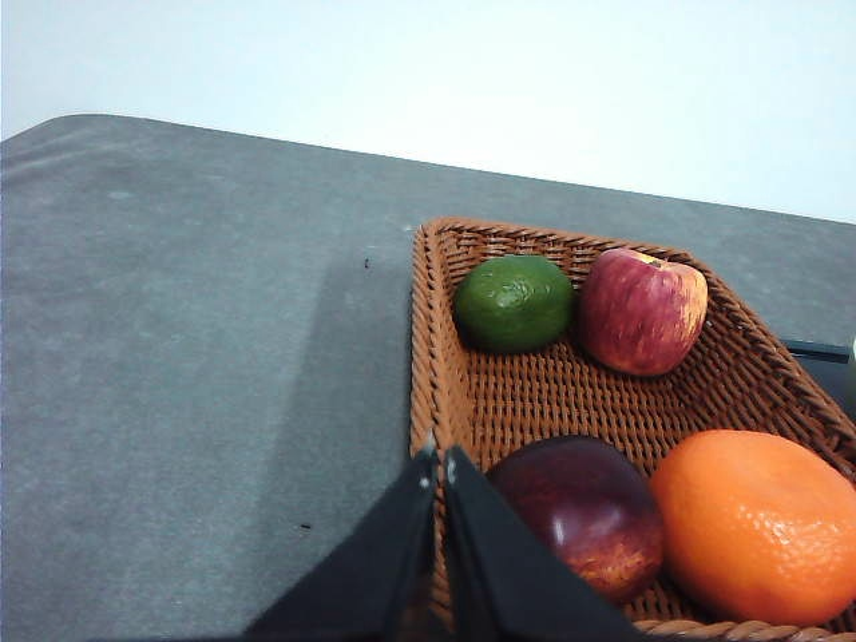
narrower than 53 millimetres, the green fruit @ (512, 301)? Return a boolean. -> False
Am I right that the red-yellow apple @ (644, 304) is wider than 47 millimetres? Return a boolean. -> True
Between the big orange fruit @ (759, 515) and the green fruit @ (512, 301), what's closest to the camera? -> big orange fruit
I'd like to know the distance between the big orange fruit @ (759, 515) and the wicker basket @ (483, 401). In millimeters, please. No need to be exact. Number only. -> 148
